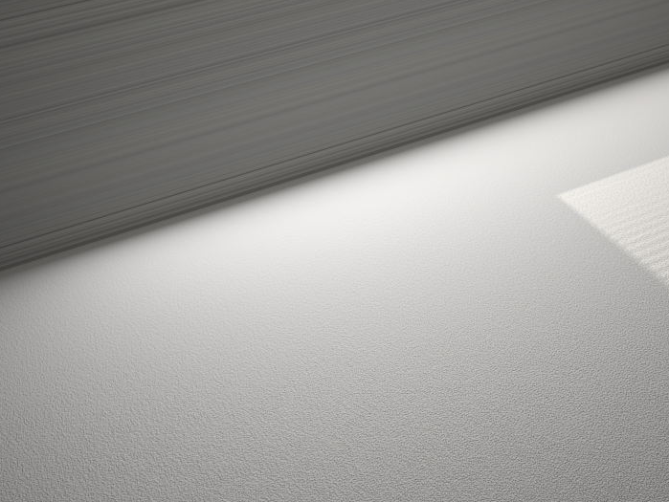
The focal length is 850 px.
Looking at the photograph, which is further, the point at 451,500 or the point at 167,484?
the point at 167,484

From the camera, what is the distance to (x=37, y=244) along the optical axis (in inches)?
136

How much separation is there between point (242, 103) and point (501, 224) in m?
1.32

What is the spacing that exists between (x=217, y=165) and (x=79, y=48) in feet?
2.48

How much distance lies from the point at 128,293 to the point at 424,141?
1644mm

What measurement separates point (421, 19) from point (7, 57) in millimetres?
1798

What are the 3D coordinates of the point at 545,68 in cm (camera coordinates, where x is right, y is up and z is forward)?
(104, 90, 413)

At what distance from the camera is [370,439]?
1.92 metres

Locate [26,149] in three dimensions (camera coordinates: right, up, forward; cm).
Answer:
(-123, 40, 333)

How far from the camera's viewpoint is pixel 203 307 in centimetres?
273

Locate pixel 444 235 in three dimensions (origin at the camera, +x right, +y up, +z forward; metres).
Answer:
(0.37, 0.05, 2.89)

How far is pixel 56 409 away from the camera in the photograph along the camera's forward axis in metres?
2.31

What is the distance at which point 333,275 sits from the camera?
276cm

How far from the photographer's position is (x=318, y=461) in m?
1.88

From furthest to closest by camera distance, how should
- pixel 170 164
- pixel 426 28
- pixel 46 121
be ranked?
pixel 426 28
pixel 170 164
pixel 46 121

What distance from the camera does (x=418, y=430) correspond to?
192 cm

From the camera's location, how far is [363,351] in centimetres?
228

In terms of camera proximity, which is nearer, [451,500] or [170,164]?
[451,500]

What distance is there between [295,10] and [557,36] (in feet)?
4.49

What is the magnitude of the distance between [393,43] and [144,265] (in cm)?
153

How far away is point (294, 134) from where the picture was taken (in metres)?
3.74

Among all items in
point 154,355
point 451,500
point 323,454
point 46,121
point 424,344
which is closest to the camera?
point 451,500
